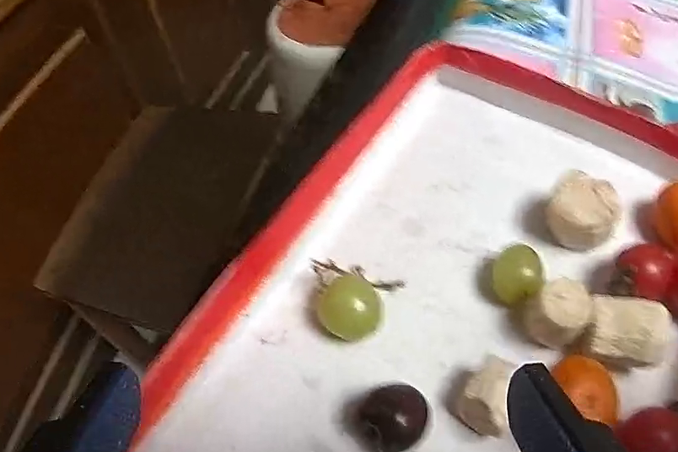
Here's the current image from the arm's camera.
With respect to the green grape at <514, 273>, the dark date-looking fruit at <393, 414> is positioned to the left in the frame.
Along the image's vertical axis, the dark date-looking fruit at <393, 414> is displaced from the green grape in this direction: down.
